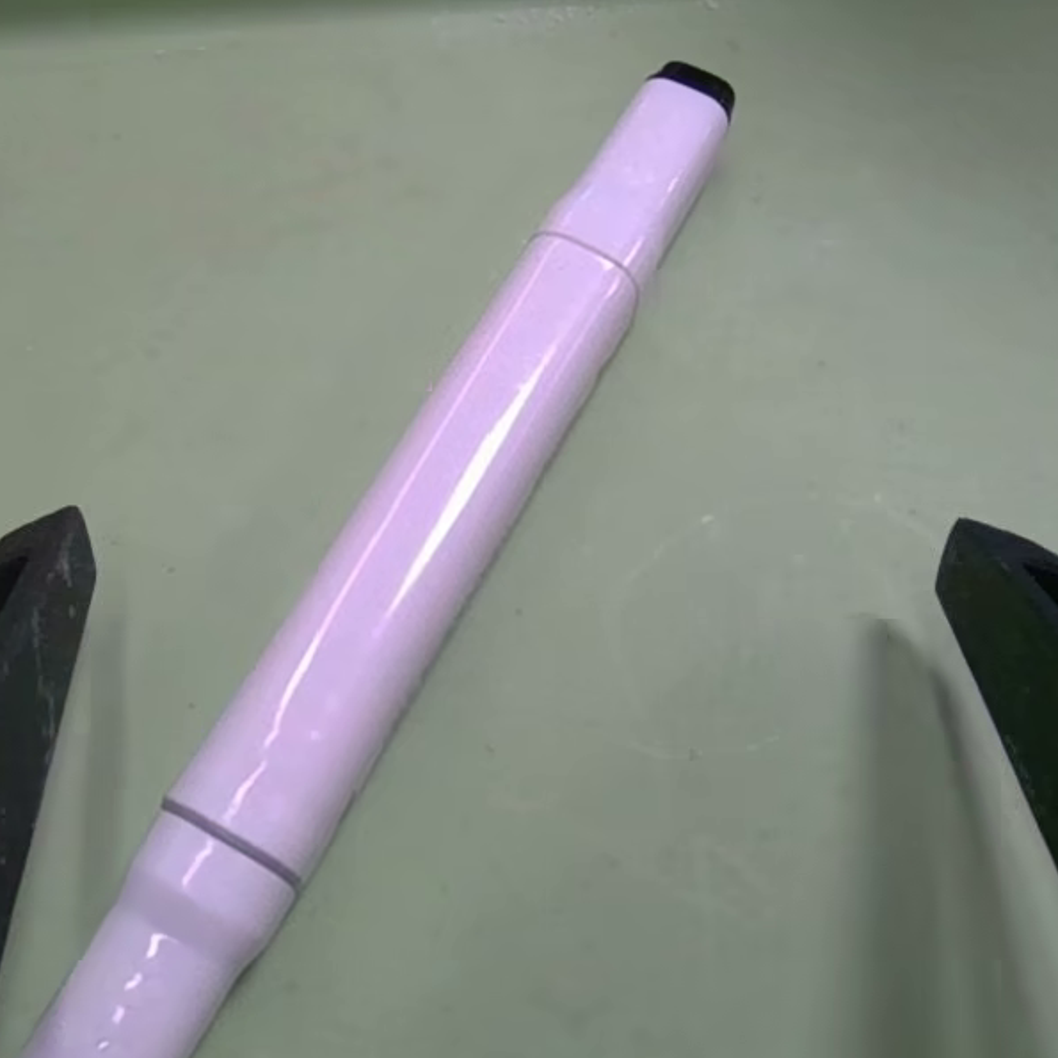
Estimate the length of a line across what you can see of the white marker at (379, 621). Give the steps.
Physical size: about 1.5 cm
Edge pixels: (313, 582), (434, 654)
Size in pixels = sqrt((434 - 313)^2 + (654 - 582)^2) = 141 px
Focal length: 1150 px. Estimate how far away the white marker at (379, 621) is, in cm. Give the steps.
Distance = focal length * physical size / size in pixels = 1150 * 1.5 / 141 = 12.2 cm
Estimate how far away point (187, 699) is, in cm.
13.1
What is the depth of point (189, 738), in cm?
12.9
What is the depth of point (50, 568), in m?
0.109
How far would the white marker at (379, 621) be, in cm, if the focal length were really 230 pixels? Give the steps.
Distance = focal length * physical size / size in pixels = 230 * 1.5 / 141 = 2.4 cm
